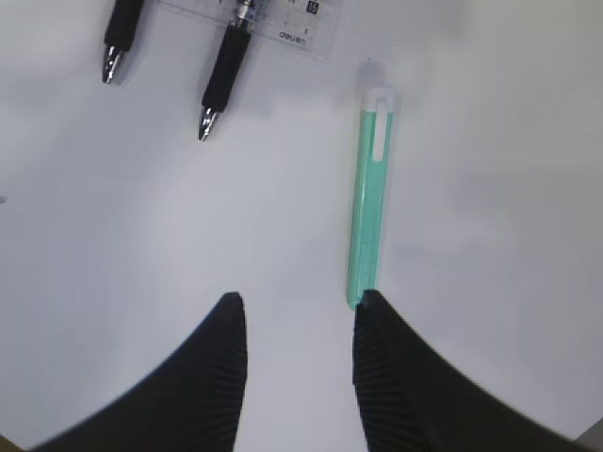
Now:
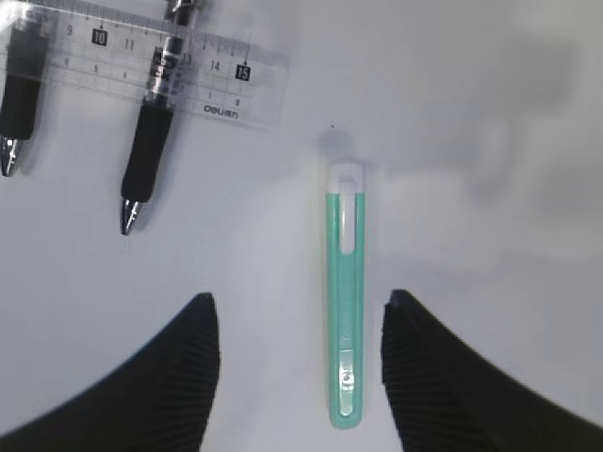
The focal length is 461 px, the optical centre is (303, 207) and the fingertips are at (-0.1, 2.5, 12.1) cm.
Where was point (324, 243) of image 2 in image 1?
[355, 158]
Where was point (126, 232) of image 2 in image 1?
[203, 138]
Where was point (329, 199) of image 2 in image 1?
[366, 117]
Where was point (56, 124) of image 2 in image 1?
[149, 40]
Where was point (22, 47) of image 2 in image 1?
out of view
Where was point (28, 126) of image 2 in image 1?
[130, 38]
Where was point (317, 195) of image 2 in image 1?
[354, 118]
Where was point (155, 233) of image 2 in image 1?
[226, 140]
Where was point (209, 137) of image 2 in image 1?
[276, 64]
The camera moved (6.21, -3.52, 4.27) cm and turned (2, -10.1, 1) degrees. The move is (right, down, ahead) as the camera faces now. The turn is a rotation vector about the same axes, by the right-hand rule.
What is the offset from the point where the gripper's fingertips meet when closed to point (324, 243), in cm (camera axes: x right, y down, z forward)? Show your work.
Same point in image 1: (355, 158)
Lens distortion: small
With the camera's turn undone = (355, 158) rotated by (-2, 10.1, -1) degrees = (439, 171)
Disparity in x = 439 - 324 = 115 px
Pixels from centre = 439 - 303 = 136 px
Depth = (focal length * move right - pixels from centre * move ahead) / disparity = (461 * 6.21 - 136 * 4.27) / 115 = (2862.81 - 580.72) / 115 = 2282.09 / 115 = 19.8 cm
Right of the camera = (x - centre x) * depth / focal length = (324 - 303) * 19.8 / 461 = 0.9 cm
Down from the camera = (y - centre y) * depth / focal length = (243 - 207) * 19.8 / 461 = 1.5 cm
From the fingertips = (right, down, depth) - fingertips = (0.9, 1.5, 19.8) - (-0.1, 2.5, 12.1) = (1.0, -1.0, 7.7) cm
Would the fingertips close on that exact spot? no
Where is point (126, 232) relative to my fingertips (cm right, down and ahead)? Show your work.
Same point in image 1: (203, 138)
Lens distortion: small
With the camera's turn undone = (203, 138) rotated by (-2, 10.1, -1) degrees = (285, 157)
Disparity in x = 285 - 126 = 159 px
Pixels from centre = 285 - 303 = -18 px
Depth = (focal length * move right - pixels from centre * move ahead) / disparity = (461 * 6.21 - (-18) * 4.27) / 159 = (2862.81 - (-76.86)) / 159 = 2939.67 / 159 = 18.5 cm
Right of the camera = (x - centre x) * depth / focal length = (126 - 303) * 18.5 / 461 = -7.1 cm
Down from the camera = (y - centre y) * depth / focal length = (232 - 207) * 18.5 / 461 = 1.0 cm
From the fingertips = (right, down, depth) - fingertips = (-7.1, 1.0, 18.5) - (-0.1, 2.5, 12.1) = (-7.0, -1.5, 6.4) cm
Would the fingertips close on that exact spot? no
